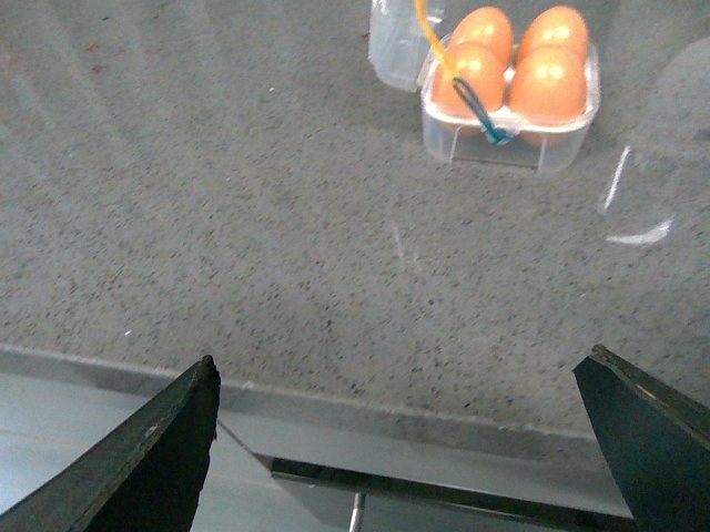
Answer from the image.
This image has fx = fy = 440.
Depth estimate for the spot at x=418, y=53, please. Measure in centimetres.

24.1

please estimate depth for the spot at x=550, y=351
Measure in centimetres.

19.2

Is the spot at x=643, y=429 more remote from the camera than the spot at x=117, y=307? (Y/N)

N

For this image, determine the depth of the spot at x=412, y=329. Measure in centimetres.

20.6

